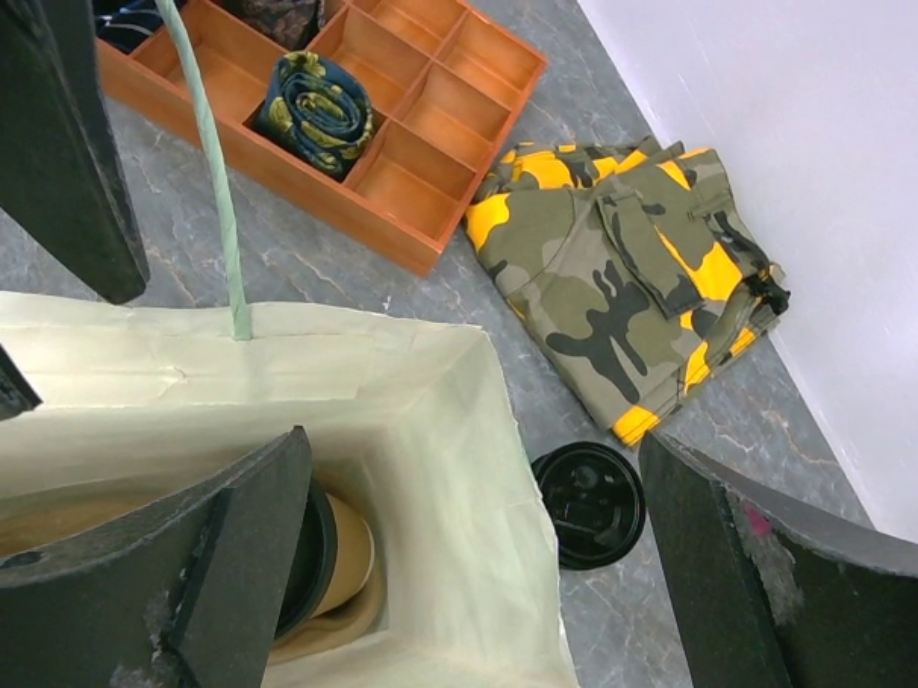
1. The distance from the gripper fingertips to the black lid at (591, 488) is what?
~32.0 centimeters
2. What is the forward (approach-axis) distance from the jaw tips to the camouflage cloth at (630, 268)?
~33.2 centimeters
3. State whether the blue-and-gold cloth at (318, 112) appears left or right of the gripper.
left
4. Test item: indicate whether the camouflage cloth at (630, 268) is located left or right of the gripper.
right
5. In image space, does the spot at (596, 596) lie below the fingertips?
yes
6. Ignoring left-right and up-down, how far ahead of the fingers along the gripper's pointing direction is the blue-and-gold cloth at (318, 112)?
~36.1 centimeters
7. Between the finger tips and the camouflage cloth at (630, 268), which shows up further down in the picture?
the finger tips
